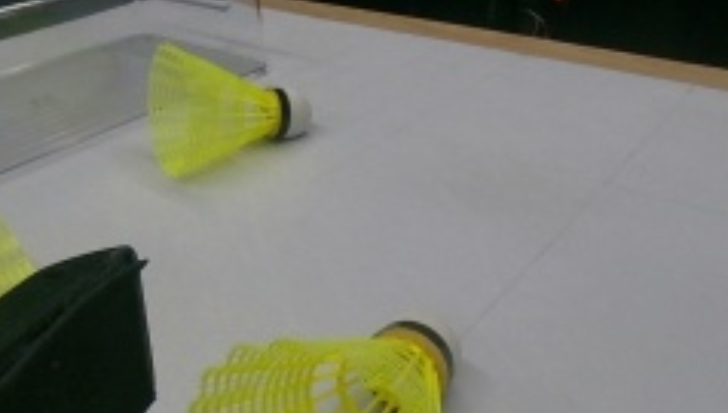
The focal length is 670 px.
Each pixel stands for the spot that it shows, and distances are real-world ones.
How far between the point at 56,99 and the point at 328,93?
151mm

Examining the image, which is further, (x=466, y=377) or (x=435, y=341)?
(x=466, y=377)

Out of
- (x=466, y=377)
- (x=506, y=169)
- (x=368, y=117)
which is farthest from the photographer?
(x=368, y=117)

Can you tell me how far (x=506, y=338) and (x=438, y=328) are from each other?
42 millimetres

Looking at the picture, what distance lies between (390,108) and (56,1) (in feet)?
0.58

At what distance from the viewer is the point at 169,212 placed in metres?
0.31

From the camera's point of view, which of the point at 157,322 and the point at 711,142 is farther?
the point at 711,142

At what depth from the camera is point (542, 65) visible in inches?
17.61

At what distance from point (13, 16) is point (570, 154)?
0.27m

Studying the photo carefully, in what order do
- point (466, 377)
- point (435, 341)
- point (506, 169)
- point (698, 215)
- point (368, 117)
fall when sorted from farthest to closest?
1. point (368, 117)
2. point (506, 169)
3. point (698, 215)
4. point (466, 377)
5. point (435, 341)

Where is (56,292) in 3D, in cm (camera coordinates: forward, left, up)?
(7.4, 3.3, -0.9)

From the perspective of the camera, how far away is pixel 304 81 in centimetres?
44.2

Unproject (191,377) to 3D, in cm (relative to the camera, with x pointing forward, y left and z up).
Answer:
(21.6, 5.5, -5.5)

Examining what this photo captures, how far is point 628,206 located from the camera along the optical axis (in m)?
0.29

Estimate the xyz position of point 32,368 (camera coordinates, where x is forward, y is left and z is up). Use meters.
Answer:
(0.063, 0.031, -0.015)

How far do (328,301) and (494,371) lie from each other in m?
0.07

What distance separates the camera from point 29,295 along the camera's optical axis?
75 mm

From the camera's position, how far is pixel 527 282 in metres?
0.25

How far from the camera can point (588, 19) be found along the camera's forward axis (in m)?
1.59

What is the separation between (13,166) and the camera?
35.5 cm

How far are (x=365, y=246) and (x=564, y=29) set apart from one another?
1536 millimetres

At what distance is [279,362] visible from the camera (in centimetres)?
16.0

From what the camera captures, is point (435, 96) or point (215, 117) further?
point (435, 96)
